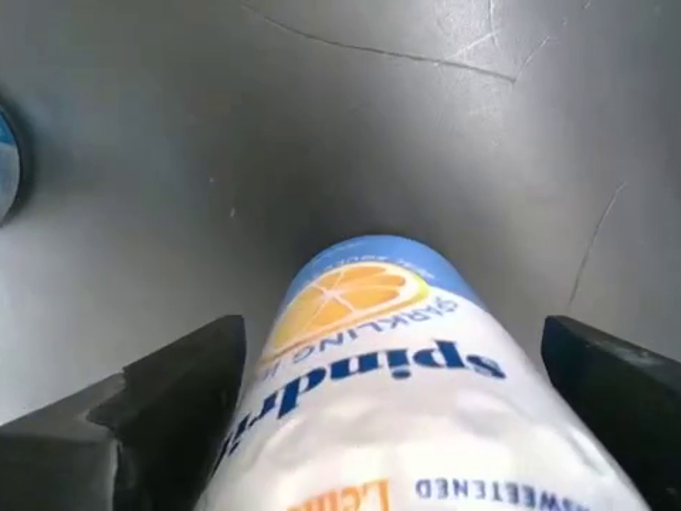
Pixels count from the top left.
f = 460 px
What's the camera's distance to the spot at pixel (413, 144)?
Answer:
Somewhere near 6.0 inches.
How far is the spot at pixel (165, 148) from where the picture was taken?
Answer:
The spot at pixel (165, 148) sits about 6.1 inches away.
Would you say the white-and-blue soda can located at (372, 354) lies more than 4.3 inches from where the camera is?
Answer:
no
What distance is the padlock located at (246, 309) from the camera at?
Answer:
The camera can't see the padlock from here.
